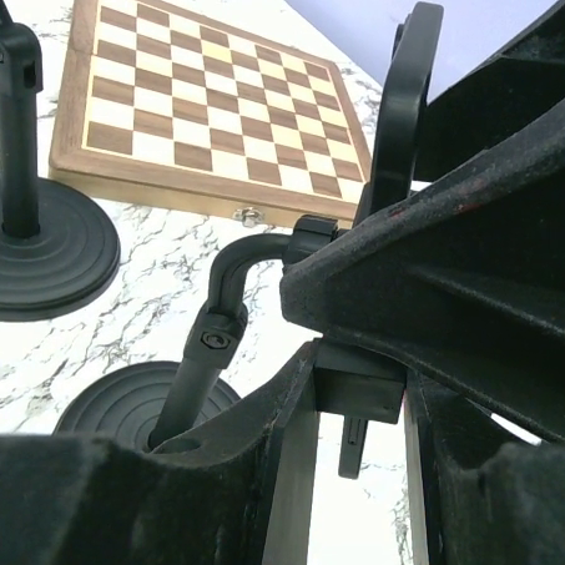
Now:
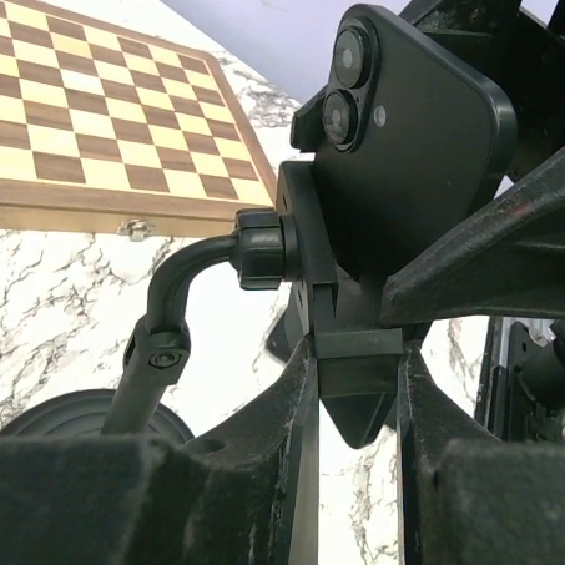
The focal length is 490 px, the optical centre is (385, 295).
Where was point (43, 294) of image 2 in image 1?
[159, 258]
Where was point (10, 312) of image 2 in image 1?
[131, 269]
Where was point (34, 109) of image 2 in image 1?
[180, 105]
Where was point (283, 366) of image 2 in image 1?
hidden
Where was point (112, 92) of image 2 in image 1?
[244, 93]
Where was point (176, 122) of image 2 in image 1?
[295, 123]
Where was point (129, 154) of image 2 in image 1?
[251, 148]
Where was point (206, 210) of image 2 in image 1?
[310, 204]
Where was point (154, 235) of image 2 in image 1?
[262, 222]
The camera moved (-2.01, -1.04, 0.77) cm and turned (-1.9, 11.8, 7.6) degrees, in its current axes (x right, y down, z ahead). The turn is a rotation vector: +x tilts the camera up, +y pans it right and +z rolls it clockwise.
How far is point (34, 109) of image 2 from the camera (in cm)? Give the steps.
Match in image 1: (180, 105)
Lens distortion: small
With the camera's turn undone = (180, 105) rotated by (1.9, -11.8, -7.6) degrees = (15, 101)
Disparity in x = 15 - 34 = -19 px
Pixels from centre = 15 - 385 = -370 px
Depth = (focal length × move right - pixels from centre × move ahead) / disparity = (490 × (-2.01) - (-370) × 0.77) / (-19) = (-984.9 - (-284.9)) / (-19) = -700 / (-19) = 36.8 cm
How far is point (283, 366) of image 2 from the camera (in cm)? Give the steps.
Match in image 1: hidden, so can't triangulate
Depth by eye ≈ 38.4 cm
